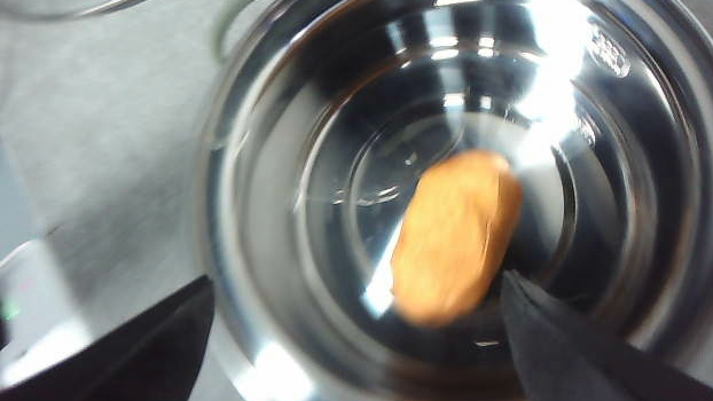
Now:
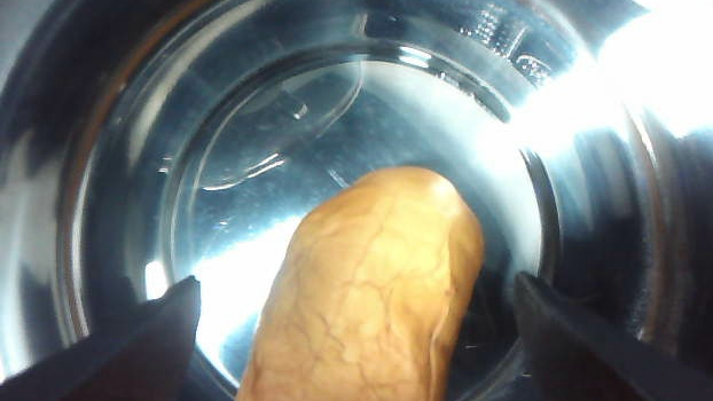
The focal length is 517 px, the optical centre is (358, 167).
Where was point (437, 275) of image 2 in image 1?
[492, 192]
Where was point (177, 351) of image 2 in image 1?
on the gripper
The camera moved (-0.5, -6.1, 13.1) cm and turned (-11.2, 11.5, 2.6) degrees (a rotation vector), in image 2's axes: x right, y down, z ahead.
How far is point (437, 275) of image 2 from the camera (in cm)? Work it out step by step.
Same point in image 1: (492, 192)
Lens distortion: small
Corrected for the turn = (492, 192) rotated by (11.2, -11.5, -2.6) degrees = (385, 87)
Parallax in y = 87 − 275 = -188 px
Pixels from centre = 87 − 167 = -80 px
Depth = (focal length × move down − pixels from centre × move ahead) ÷ parallax = (517 × (-6.1) − (-80) × 13.1) ÷ (-188) = (-3153.7 − (-1048)) ÷ (-188) = -2105.7 ÷ (-188) = 11.2 cm
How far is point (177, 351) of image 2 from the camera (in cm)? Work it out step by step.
Same point in image 1: it moves with the camera, so can't triangulate
Depth ≈ 10.9 cm
